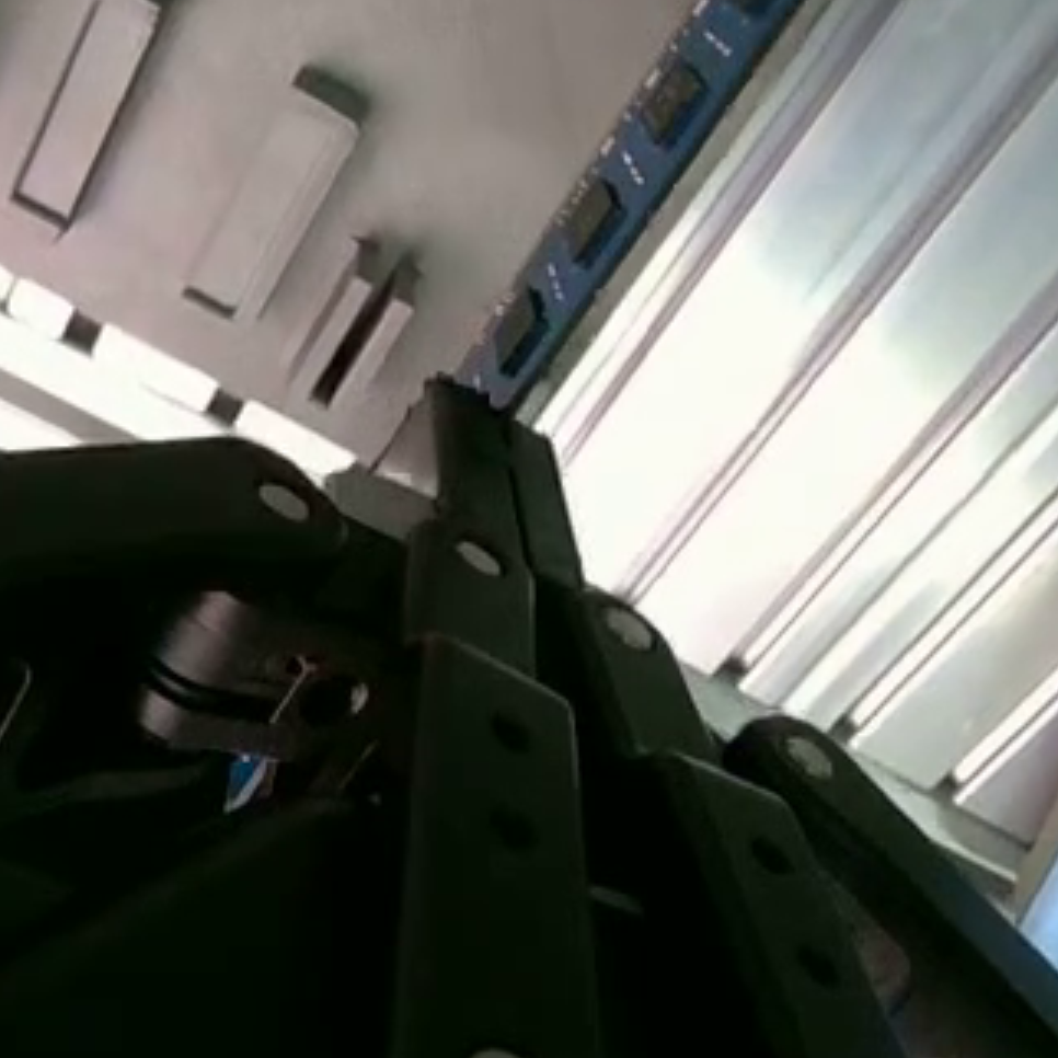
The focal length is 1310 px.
1. Not the length, the width: how wide is the grey holder block near (313, 133)?
18 mm.
2. How long is the grey holder block near (313, 133) at its longest point?
57 mm.
